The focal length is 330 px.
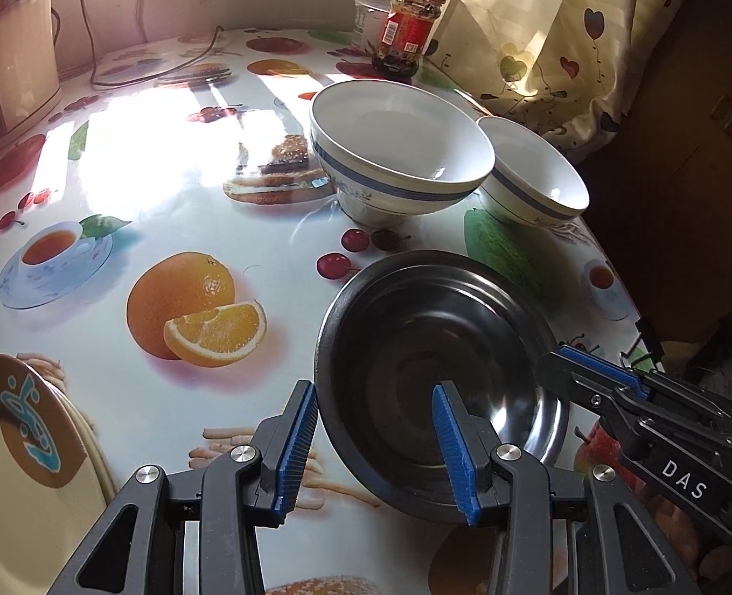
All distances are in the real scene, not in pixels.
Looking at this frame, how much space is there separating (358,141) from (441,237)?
0.292 ft

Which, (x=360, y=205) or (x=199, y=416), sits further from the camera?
(x=360, y=205)

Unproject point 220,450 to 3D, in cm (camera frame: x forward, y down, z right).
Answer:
(13.0, 6.9, -6.7)

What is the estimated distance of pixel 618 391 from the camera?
106 millimetres

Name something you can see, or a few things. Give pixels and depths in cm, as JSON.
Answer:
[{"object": "fruit-print tablecloth", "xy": [185, 204], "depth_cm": 19.0}, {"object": "dark steel dish", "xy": [417, 354], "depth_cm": 16.5}, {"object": "red-labelled jar", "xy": [406, 31], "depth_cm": 31.5}]

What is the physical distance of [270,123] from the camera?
0.833ft

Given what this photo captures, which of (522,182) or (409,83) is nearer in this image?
(522,182)

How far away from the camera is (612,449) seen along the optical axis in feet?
0.58

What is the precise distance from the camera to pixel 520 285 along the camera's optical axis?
0.23 m

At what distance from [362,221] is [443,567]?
211mm

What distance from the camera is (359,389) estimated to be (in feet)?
0.47

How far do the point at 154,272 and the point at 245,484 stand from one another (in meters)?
0.14

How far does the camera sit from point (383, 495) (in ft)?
0.34

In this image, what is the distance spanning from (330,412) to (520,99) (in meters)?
0.62

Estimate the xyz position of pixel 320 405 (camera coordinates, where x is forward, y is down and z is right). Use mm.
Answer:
(116, 39, -17)

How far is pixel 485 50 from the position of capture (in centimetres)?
43.7

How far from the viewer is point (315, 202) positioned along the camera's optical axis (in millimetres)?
218

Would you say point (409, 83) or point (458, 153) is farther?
point (409, 83)
